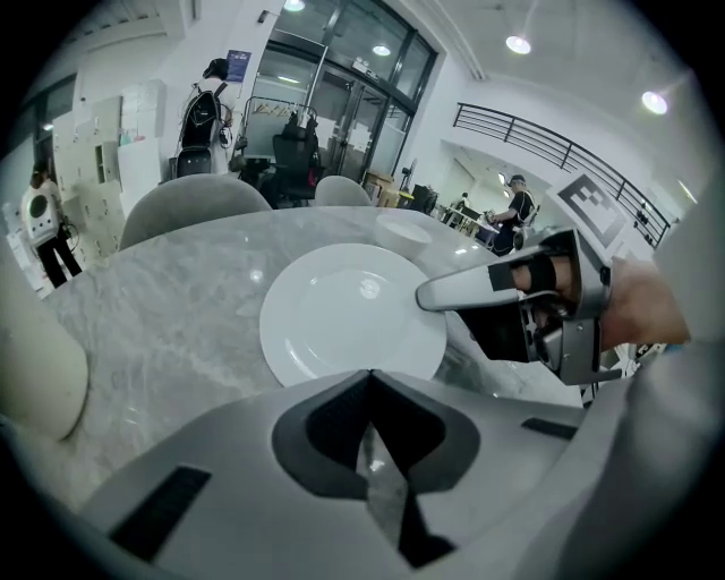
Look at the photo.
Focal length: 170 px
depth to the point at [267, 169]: 218.0 cm
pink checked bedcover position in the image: No pink checked bedcover in this image
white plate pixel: [339, 317]
